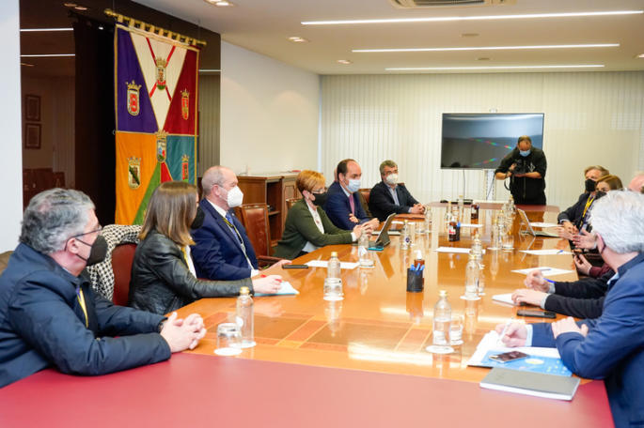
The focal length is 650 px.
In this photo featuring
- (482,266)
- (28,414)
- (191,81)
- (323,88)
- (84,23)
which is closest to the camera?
(28,414)

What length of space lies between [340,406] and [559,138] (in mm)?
11160

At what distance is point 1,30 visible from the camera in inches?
191

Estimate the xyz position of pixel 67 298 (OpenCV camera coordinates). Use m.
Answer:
(-0.77, 0.25, 1.98)

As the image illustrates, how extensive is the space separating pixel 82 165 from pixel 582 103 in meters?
9.06

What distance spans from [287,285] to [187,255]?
564 mm

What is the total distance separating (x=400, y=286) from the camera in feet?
10.9

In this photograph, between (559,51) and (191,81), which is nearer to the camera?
(191,81)

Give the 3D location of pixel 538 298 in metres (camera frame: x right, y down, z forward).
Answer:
(0.94, 0.36, 2.83)

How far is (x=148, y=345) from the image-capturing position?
79.7 inches

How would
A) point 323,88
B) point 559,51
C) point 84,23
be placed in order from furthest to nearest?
point 323,88 > point 559,51 > point 84,23

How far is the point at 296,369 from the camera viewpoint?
6.61ft

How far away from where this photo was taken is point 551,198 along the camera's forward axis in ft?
39.6

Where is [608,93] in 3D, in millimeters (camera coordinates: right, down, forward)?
(5062, -2133, 11539)

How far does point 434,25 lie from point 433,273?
178 inches

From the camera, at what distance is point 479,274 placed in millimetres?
3389

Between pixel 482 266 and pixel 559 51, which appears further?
pixel 559 51

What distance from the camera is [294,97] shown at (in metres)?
11.6

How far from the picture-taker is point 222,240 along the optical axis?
4.13 metres

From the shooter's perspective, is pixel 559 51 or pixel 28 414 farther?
pixel 559 51

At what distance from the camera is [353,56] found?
10055mm

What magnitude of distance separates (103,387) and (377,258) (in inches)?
104

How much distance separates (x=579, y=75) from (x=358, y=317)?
10388 millimetres
